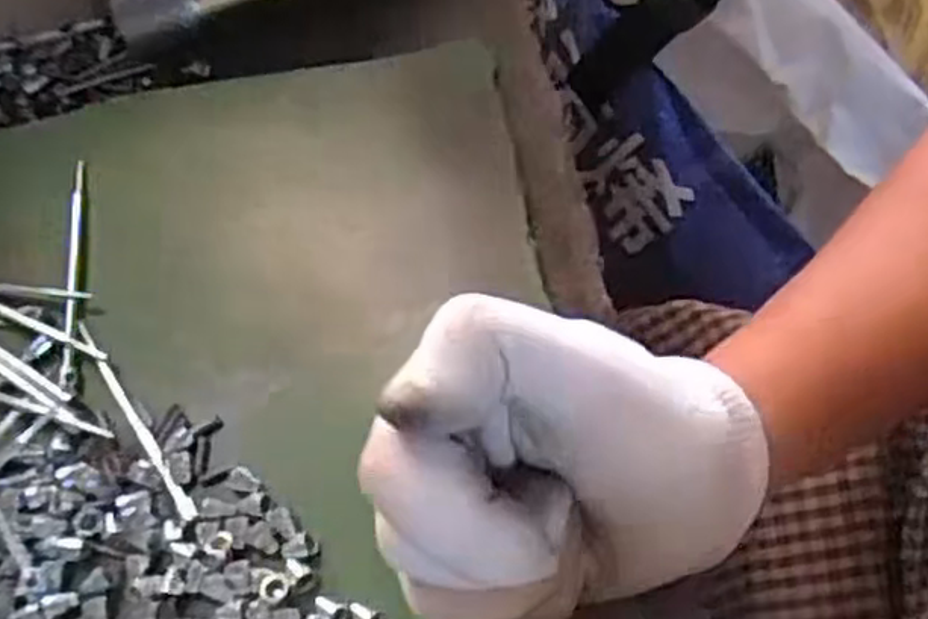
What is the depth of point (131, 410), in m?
0.311
